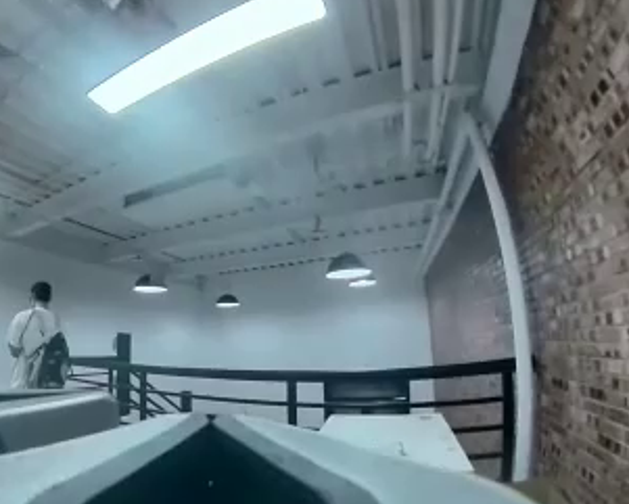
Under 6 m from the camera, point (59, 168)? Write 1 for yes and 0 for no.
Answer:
1
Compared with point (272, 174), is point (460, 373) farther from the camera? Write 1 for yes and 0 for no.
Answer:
0
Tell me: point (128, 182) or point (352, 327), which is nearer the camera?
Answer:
Looks like point (128, 182).
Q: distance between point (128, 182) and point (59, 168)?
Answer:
0.90 m or so.
